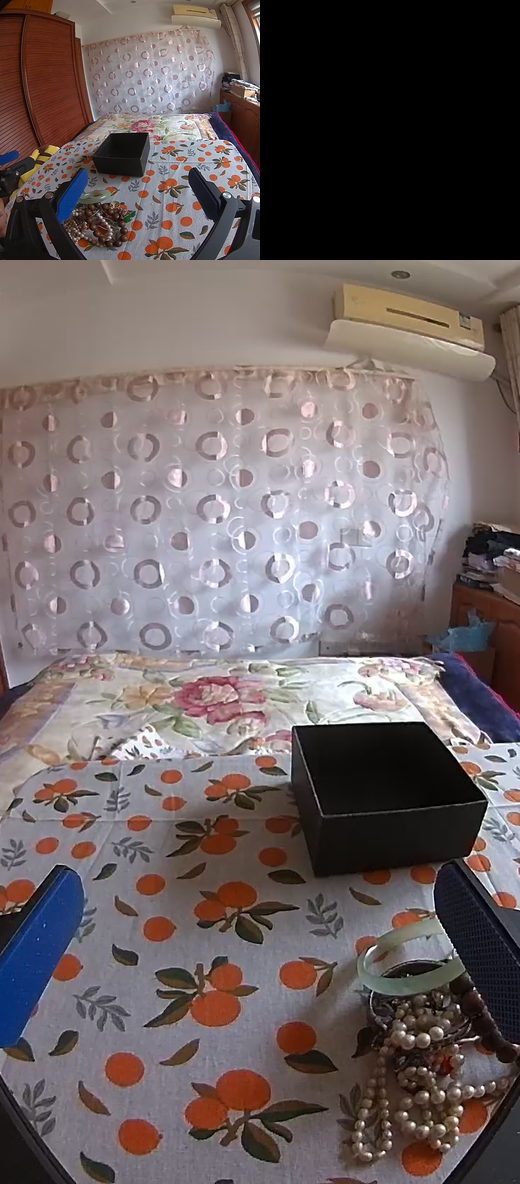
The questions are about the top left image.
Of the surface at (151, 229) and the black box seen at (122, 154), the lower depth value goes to the surface at (151, 229).
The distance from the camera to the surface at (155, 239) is 5.4 inches.
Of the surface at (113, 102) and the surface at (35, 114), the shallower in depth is the surface at (35, 114).
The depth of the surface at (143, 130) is 45.9 inches.
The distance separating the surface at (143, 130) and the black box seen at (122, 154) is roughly 31.7 inches.
